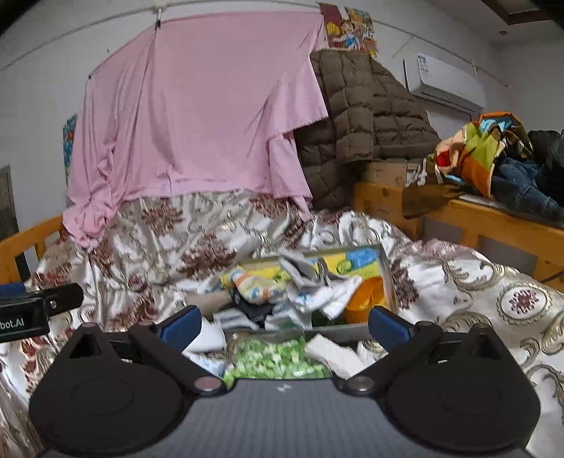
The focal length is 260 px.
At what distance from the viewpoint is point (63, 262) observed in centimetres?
52.7

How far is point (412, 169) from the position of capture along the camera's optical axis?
25.25 inches

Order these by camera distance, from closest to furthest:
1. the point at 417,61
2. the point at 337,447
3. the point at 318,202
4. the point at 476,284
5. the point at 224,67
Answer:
the point at 337,447, the point at 476,284, the point at 318,202, the point at 224,67, the point at 417,61

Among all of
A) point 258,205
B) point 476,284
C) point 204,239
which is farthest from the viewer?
point 258,205

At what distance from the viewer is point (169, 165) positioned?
1021mm

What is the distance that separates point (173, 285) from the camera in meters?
0.615

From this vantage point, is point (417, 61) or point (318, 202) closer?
point (318, 202)

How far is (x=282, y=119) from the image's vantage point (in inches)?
34.87

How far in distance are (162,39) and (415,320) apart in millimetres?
1510

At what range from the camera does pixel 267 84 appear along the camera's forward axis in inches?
42.37

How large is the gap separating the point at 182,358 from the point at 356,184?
86.4 cm

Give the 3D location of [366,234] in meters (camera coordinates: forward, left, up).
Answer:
(0.627, -0.199, 0.027)

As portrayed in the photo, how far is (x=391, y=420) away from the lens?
4.2 centimetres

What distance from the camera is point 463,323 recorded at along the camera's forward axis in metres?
0.300

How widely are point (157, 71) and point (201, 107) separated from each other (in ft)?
1.029

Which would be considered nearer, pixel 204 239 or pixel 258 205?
pixel 204 239

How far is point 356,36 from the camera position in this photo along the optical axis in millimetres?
1145

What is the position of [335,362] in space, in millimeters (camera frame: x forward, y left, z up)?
(284, -59, -139)

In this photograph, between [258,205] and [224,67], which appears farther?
[224,67]

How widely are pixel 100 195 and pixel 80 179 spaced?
0.202 meters

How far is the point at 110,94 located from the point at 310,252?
1.215m

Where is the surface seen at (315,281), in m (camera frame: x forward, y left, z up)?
(0.390, -0.045, -0.055)

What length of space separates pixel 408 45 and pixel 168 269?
1961 millimetres
